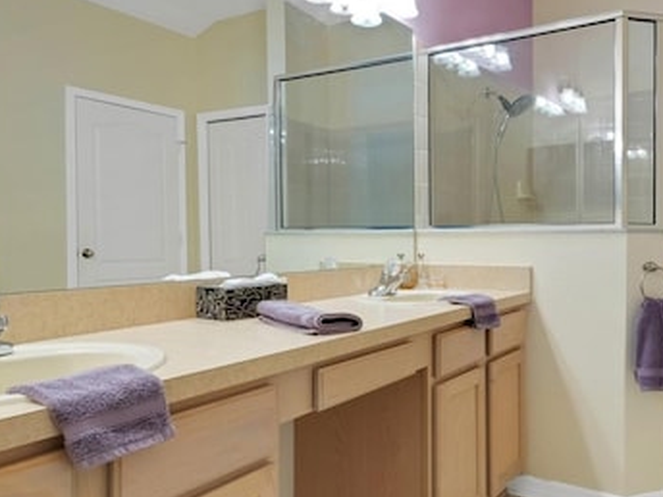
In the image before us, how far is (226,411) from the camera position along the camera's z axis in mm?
1141

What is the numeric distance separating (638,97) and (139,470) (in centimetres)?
199

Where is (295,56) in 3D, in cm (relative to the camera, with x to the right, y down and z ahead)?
(-12, -68, 207)

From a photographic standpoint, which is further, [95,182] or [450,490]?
[450,490]

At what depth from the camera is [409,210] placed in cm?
261

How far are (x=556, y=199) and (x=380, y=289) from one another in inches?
35.4

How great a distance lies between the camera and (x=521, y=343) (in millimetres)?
2245

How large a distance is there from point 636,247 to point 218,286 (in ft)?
4.74

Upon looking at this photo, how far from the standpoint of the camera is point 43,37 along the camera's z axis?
4.65 ft

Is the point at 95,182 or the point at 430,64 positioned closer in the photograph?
the point at 95,182

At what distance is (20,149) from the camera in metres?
1.40

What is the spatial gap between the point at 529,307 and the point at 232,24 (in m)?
1.49

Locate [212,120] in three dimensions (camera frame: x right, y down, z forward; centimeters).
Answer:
(-33, -38, 177)

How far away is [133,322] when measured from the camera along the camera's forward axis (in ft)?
5.24

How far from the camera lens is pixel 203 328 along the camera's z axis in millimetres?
1547

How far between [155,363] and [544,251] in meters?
1.57

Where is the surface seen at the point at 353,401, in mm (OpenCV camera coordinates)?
(84, 478, 1895)

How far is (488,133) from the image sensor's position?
2.82m

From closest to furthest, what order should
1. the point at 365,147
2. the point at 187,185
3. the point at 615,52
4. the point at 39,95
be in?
1. the point at 39,95
2. the point at 187,185
3. the point at 615,52
4. the point at 365,147

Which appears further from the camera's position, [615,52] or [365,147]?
[365,147]

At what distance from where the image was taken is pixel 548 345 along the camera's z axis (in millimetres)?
2204

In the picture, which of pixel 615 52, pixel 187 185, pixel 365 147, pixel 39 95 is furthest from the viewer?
pixel 365 147

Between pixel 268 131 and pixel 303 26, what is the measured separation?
47 cm
